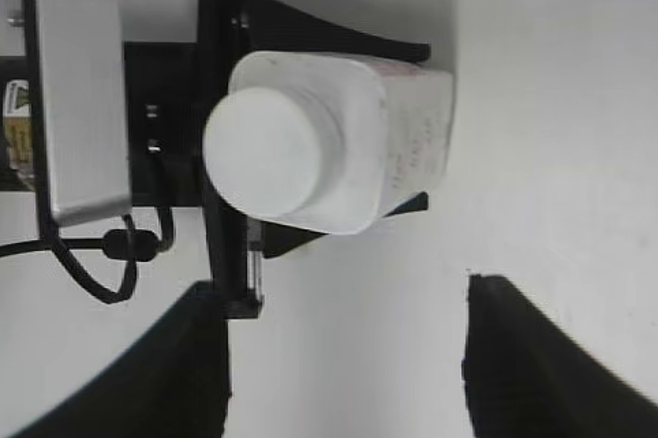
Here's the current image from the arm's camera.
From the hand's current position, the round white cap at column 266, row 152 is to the left.
